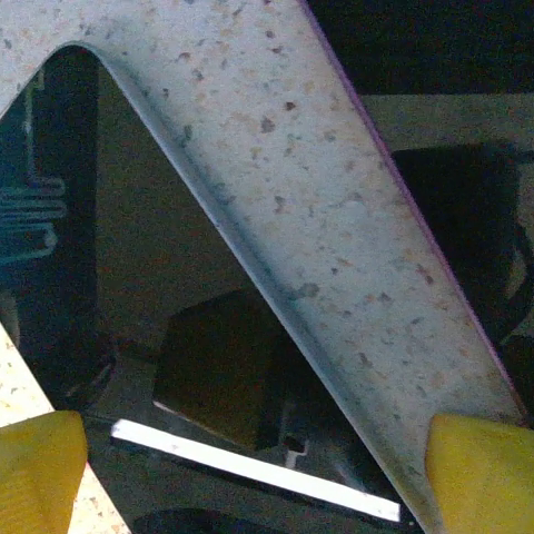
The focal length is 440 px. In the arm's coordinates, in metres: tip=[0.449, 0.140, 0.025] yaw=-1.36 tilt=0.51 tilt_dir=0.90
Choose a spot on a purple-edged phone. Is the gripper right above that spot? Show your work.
Purple-edged phone: pixel (191, 289)
Where the gripper would land: (261, 424)
Error right in the picture ≈ -0.016 m
Error up in the picture ≈ 0.030 m
Picture right, in the arm's axes = (cos(yaw), sin(yaw)) = (cos(-1.36), sin(-1.36)) = (0.209, -0.978)
Picture up, in the arm's axes = (-sin(yaw), cos(yaw)) = (0.978, 0.209)
Move = error right × picture right + error up × picture up = -0.016 × (0.209, -0.978) + 0.030 × (0.978, 0.209) = (0.026, 0.022) m
Target = tip + move = (0.449, 0.140) + (0.026, 0.022) = (0.475, 0.162) m
Length of the move = √(0.026² + 0.022²) = 0.034 m
Lined up (within 0.02 m)? 0.034 ≥ 0.02, so no
